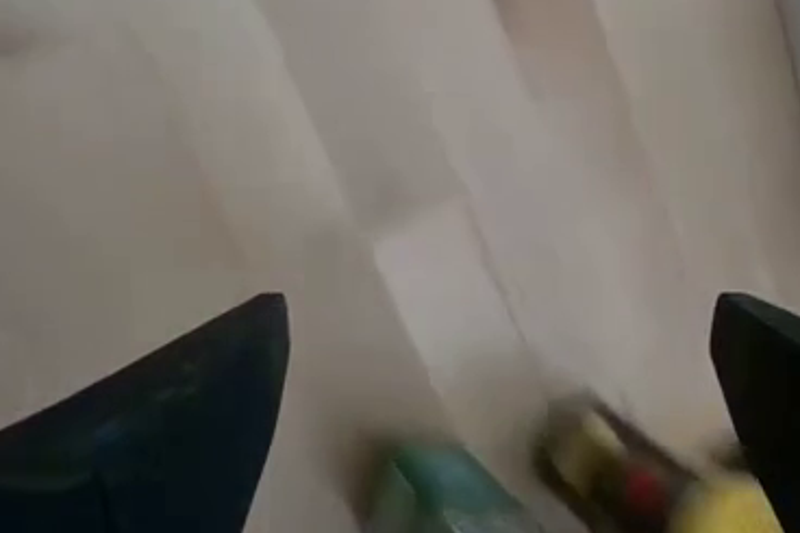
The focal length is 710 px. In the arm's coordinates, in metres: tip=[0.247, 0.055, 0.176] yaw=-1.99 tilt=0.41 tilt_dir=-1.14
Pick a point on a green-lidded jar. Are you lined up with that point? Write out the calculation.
Green-lidded jar: at (451, 527)
Going straight down, the gripper lands at: (339, 234)
Offset right in the image ≈ 0.024 m
Offset up in the image ≈ -0.089 m
Image right, in the arm's axes = (cos(yaw), sin(yaw)) = (cos(-1.99), sin(-1.99)) = (-0.407, -0.913)
Image up, in the arm's axes = (-sin(yaw), cos(yaw)) = (0.913, -0.407)
Move = offset right × image right + offset up × image up = 0.024 × (-0.407, -0.913) + (-0.089) × (0.913, -0.407) = (-0.091, 0.014) m
New position = tip + move = (0.247, 0.055) + (-0.091, 0.014) = (0.156, 0.069) m
Distance to move = √((-0.091)² + 0.014²) = 0.092 m
Lined up (within 0.02 m)? 0.092 ≥ 0.02, so no
